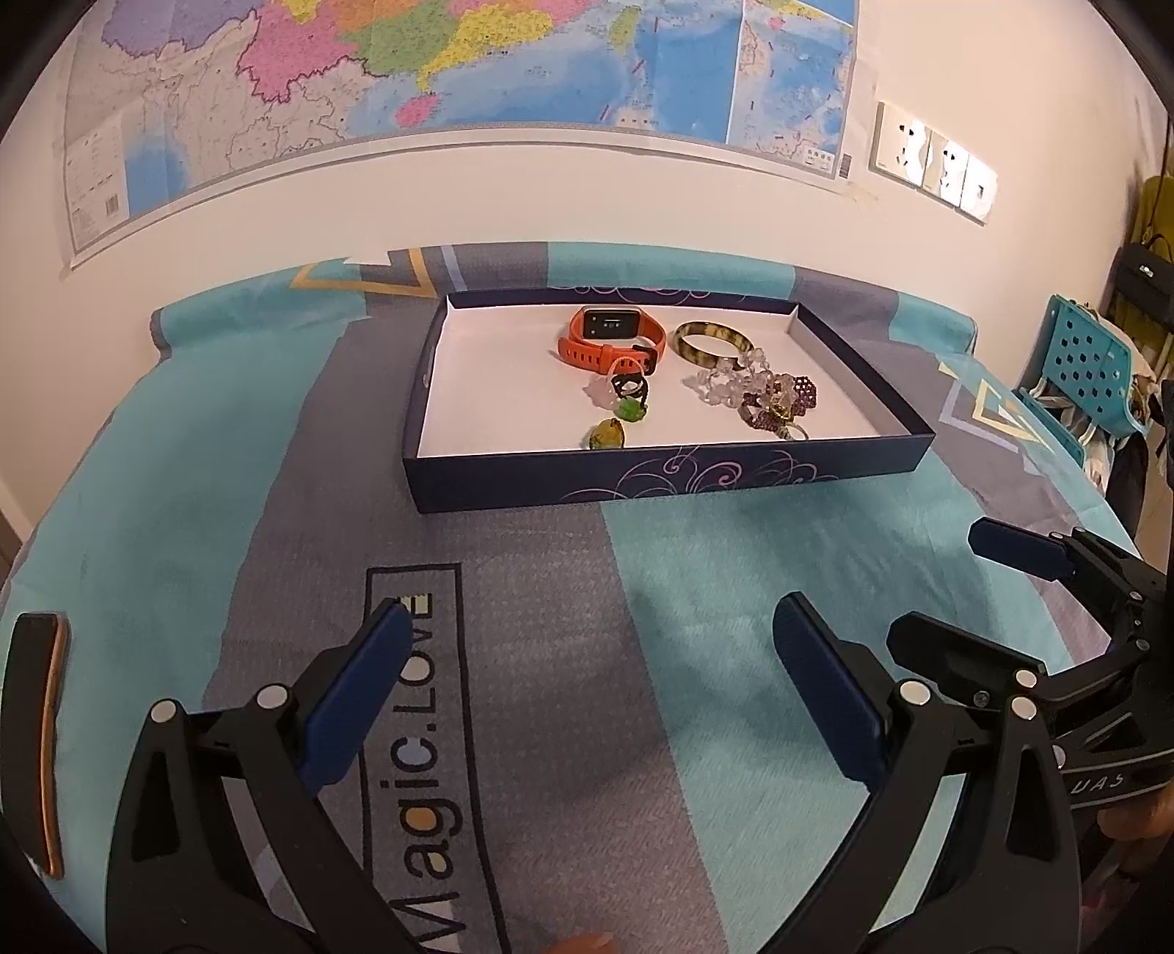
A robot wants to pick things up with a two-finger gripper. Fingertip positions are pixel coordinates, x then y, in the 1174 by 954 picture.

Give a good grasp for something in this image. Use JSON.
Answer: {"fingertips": [[545, 351], [671, 374]]}

